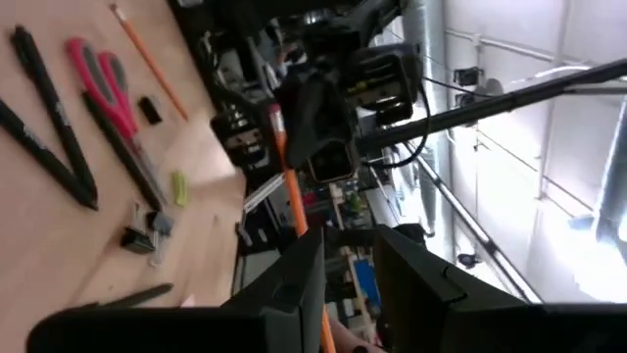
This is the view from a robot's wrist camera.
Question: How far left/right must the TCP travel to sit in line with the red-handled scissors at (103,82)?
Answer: Around 0.225 m to the left.

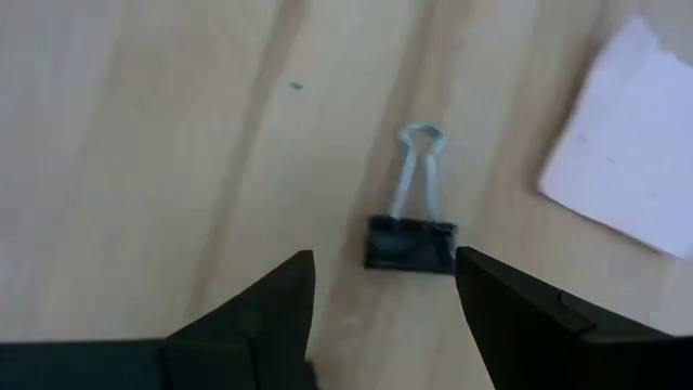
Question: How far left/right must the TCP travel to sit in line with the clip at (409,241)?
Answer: Around 0.012 m to the right.

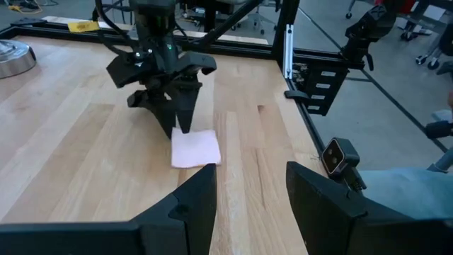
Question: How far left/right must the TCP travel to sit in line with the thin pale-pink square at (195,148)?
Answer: Around 0.064 m to the left.

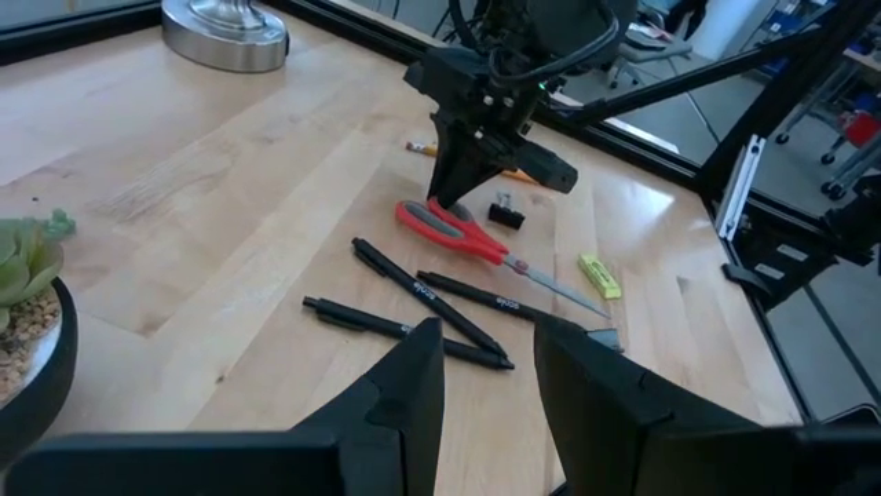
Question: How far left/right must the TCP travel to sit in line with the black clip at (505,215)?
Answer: Around 0.048 m to the right.

